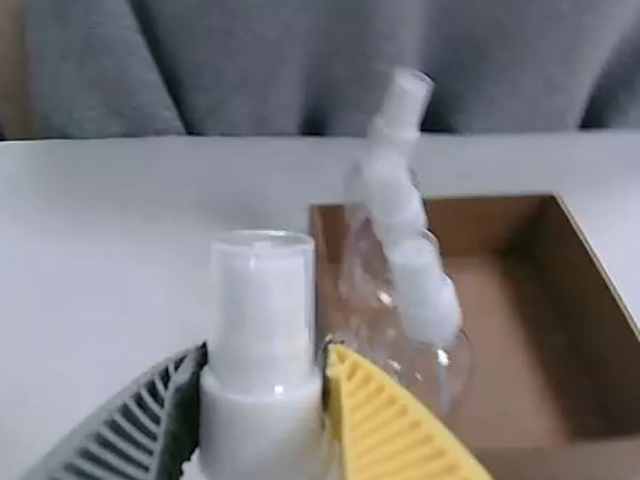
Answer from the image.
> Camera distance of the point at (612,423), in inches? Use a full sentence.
The point at (612,423) lies at roughly 13.8 in from the camera.
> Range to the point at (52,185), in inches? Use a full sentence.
Along the camera's viewing axis, the point at (52,185) is 18.1 in out.
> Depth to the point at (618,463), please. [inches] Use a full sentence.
The camera is separated from the point at (618,463) by 12.0 in.
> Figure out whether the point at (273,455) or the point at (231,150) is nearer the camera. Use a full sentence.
Measured from the camera, the closer of the point at (231,150) and the point at (273,455) is the point at (273,455).
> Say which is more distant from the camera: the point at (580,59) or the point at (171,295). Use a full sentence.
Out of the point at (580,59) and the point at (171,295), the one further from the camera is the point at (580,59).
